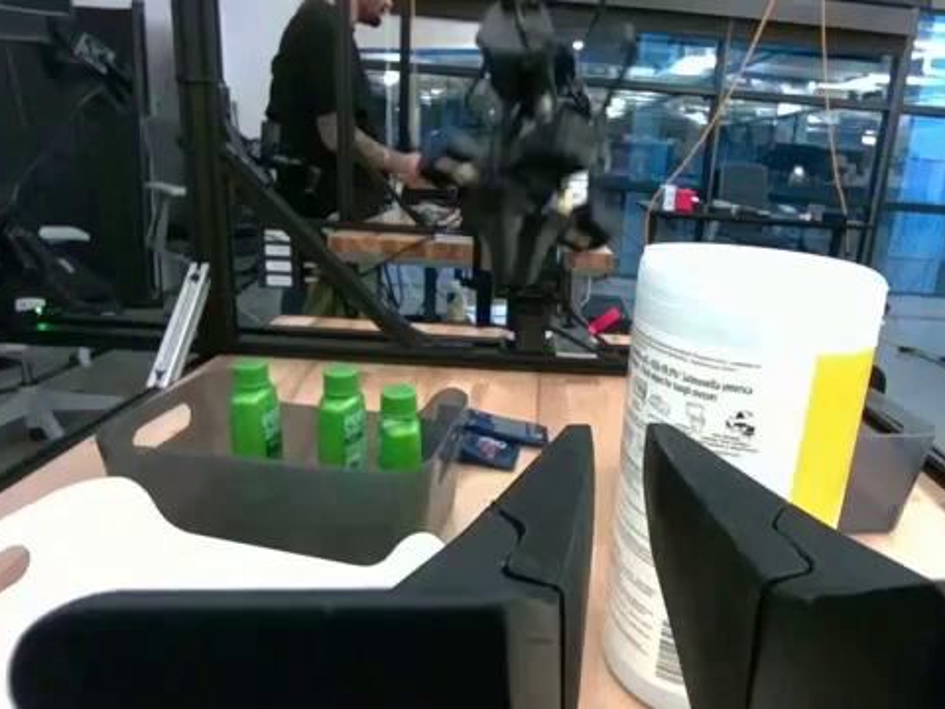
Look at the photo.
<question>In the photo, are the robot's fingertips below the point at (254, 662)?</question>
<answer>No.</answer>
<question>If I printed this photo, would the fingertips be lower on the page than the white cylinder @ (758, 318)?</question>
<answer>Yes.</answer>
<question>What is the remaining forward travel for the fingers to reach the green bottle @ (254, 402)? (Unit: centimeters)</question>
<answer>Around 29 cm to go.</answer>
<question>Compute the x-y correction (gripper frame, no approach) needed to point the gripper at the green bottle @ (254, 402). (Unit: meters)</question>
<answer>It's 0.22 m to the left and 0.13 m down.</answer>
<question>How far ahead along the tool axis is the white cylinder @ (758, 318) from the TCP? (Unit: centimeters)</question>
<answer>Something like 14 cm.</answer>
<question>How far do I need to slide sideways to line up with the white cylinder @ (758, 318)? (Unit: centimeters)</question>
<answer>It comes to 6 cm to the right.</answer>
